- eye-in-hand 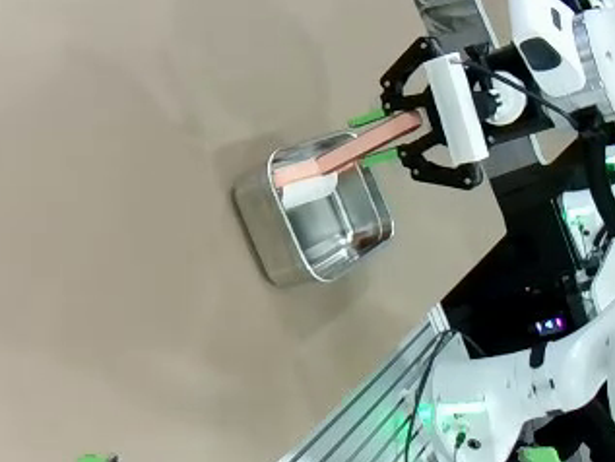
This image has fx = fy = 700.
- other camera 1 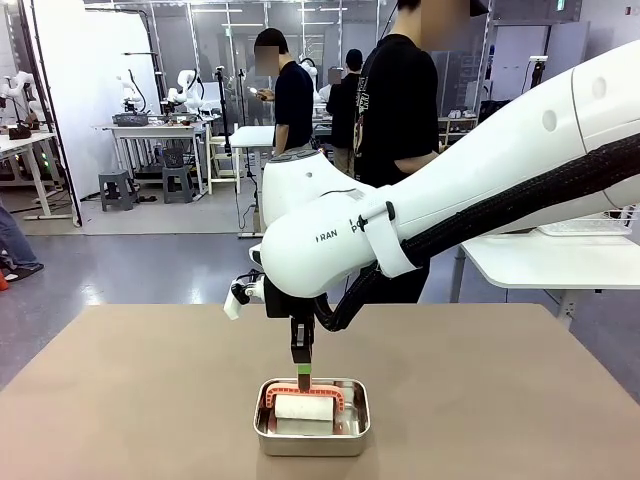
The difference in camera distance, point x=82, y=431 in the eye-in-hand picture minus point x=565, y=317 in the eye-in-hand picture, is -188.3 cm.
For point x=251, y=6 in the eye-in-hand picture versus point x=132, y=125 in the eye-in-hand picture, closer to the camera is point x=132, y=125 in the eye-in-hand picture.
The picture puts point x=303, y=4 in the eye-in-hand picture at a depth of 86.3 cm.
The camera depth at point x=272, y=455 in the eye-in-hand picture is 58.2 cm.
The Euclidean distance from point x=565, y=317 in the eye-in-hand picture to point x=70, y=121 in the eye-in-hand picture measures 214.2 cm.
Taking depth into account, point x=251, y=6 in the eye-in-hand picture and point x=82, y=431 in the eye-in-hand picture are 50.8 cm apart.
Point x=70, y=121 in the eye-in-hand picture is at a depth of 51.8 cm.
